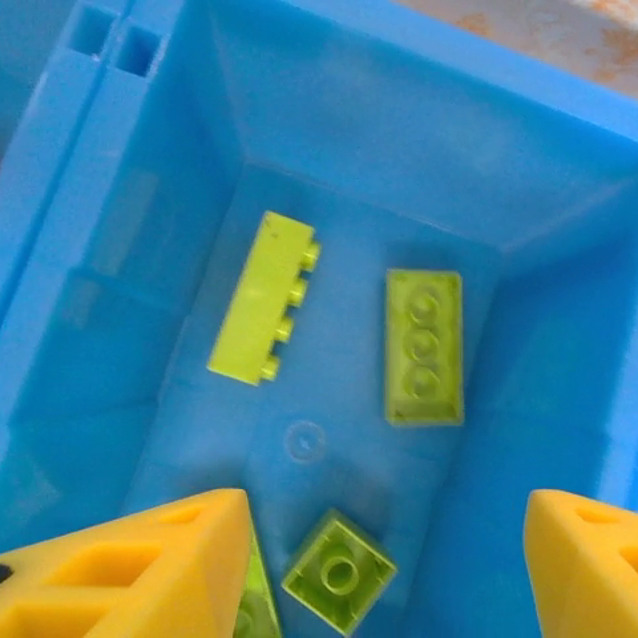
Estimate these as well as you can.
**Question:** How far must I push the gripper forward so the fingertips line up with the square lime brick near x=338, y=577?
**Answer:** 6.8 cm

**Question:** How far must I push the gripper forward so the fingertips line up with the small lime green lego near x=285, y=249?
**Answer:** 12.0 cm

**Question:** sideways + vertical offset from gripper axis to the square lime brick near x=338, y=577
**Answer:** Left by 1.8 cm and down by 10.5 cm

